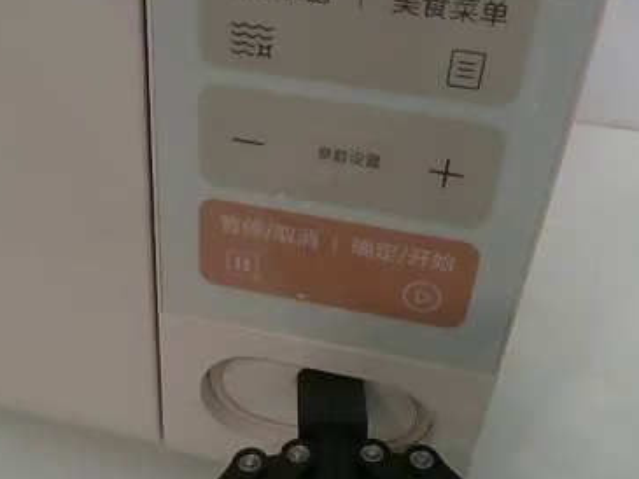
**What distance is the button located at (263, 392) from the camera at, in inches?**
6.7 inches

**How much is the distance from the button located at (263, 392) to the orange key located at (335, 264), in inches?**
1.9 inches

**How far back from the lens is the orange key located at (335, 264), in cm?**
14.5 centimeters

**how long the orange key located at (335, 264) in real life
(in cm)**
5.9 centimeters

